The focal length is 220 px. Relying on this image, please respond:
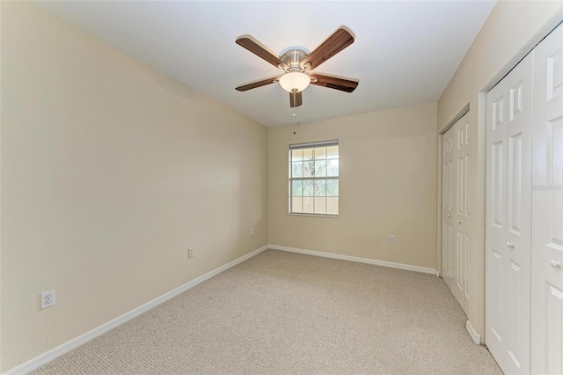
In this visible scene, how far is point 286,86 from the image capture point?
6.35ft

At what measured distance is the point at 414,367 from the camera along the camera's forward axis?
1532 millimetres

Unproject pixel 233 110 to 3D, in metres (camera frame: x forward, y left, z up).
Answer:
(3.56, 0.77, 1.24)

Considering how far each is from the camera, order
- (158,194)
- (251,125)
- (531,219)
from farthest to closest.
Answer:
1. (251,125)
2. (158,194)
3. (531,219)

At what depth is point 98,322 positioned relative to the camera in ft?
6.19

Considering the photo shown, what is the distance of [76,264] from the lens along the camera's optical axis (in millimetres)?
1763

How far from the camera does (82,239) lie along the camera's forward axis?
1800 millimetres

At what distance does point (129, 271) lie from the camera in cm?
214

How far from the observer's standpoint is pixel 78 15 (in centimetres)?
164

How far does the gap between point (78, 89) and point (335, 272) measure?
3.51 metres

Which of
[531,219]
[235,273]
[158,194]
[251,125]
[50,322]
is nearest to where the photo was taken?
[531,219]

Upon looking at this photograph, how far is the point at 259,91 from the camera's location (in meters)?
2.83

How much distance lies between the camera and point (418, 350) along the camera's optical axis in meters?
1.69

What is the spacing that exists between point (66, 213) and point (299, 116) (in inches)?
126

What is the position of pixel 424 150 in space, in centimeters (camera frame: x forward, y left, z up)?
(326, -211, 55)

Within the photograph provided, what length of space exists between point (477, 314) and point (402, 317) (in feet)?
1.92

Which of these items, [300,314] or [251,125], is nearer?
[300,314]

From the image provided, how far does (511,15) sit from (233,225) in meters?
3.52

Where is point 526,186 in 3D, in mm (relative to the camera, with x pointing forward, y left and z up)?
(1289, -1431, 8)

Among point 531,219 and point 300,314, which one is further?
point 300,314

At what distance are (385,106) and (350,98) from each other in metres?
0.71

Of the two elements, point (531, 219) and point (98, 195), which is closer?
point (531, 219)

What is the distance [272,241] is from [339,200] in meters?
1.61
